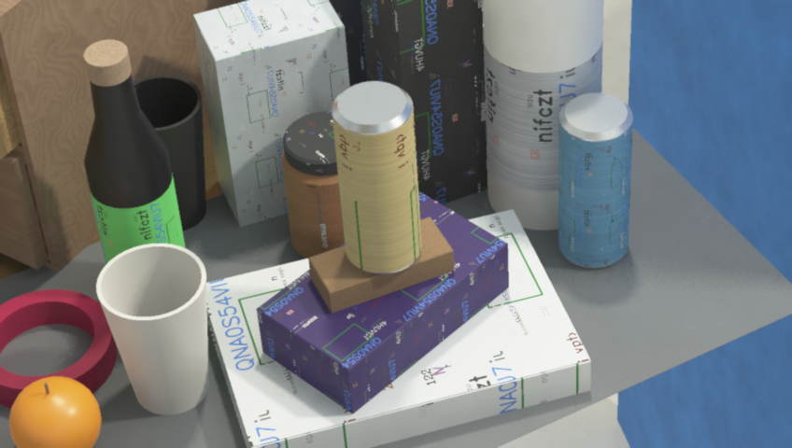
Find the distance between point (318,80) and the camera. approximately 1.45 metres
camera to point (288,312) distance pls approximately 1.34 metres
For this image, determine the depth of the can at pixel (377,176). approximately 1.26 metres
Measure the straight-line distance from the can at pixel (377,176) to the box at pixel (365,286). approximately 0.10 metres
Point (158,281) to the bottle at pixel (126,160), how far? approximately 0.09 metres
So how far away from us is the box at pixel (365,286) in this picture? approximately 1.33 metres
Report the point-to-point distance between point (658,232) and point (549,329). approximately 0.16 metres
Compute the depth of the bottle at pixel (126,160) in camera coordinates. approximately 1.35 metres
